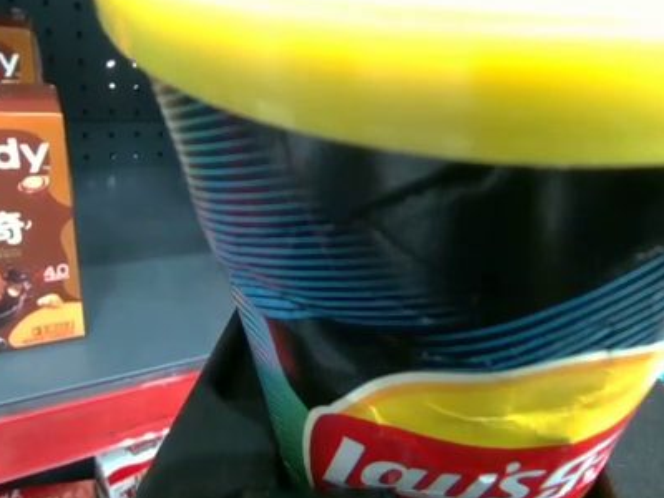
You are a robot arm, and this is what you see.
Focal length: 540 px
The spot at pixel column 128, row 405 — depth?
0.371 metres
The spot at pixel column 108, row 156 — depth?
0.567 metres
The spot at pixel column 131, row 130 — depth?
0.565 metres
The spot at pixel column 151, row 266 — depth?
0.465 metres
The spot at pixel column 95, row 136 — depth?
0.553 metres
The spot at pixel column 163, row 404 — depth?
0.380 metres
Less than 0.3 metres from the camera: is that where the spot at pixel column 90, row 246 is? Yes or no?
no
